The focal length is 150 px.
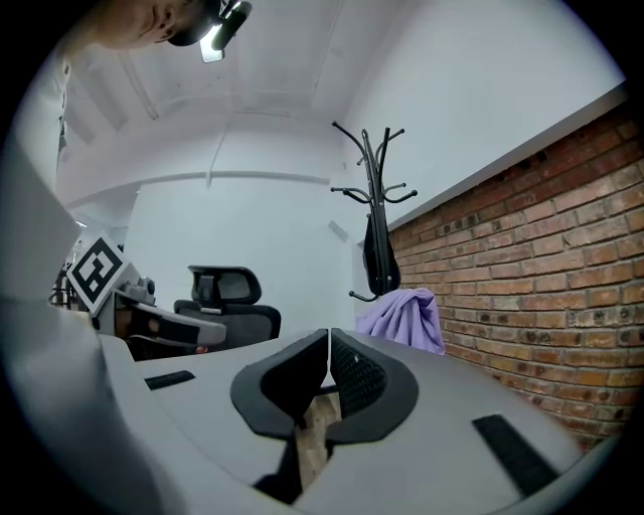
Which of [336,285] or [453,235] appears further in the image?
[336,285]

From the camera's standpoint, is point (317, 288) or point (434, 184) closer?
point (434, 184)

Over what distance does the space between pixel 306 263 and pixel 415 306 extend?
3.537 feet

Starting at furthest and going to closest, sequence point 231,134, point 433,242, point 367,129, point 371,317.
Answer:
point 231,134, point 367,129, point 433,242, point 371,317

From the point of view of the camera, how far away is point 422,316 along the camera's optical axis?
0.293m

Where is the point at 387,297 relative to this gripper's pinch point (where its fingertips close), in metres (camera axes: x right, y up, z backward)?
(0.156, -0.048, -0.239)

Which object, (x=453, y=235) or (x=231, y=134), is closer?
(x=453, y=235)

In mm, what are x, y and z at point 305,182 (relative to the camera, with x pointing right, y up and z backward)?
(-212, 752, -1465)

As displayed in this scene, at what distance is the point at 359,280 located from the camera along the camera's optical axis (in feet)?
4.159

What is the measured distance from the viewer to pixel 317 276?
129.6 centimetres

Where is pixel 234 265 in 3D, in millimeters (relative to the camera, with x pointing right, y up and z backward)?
(-757, -78, -1150)

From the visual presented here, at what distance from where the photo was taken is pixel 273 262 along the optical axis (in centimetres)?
123.3

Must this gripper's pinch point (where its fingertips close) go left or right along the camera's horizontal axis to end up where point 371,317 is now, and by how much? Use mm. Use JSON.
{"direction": "right", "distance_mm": 116}

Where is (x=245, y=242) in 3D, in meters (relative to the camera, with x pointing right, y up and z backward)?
(-0.694, 0.109, -1.207)

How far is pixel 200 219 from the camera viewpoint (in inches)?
44.93

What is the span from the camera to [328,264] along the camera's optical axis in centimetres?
134.3

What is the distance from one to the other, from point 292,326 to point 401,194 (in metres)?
1.215

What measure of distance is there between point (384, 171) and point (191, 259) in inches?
65.09

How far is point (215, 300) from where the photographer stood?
1.575 ft

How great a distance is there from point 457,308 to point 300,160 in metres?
1.767

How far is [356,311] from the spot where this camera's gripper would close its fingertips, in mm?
1247

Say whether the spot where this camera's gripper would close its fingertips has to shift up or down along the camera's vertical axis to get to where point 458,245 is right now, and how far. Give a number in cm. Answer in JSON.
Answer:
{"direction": "up", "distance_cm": 9.7}

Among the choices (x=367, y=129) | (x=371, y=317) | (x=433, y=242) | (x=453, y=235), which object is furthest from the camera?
(x=367, y=129)

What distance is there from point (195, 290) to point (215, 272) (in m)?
0.190

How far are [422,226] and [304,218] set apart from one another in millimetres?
981

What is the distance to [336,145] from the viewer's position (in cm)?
160.7

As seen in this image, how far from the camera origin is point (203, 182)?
3.963 feet
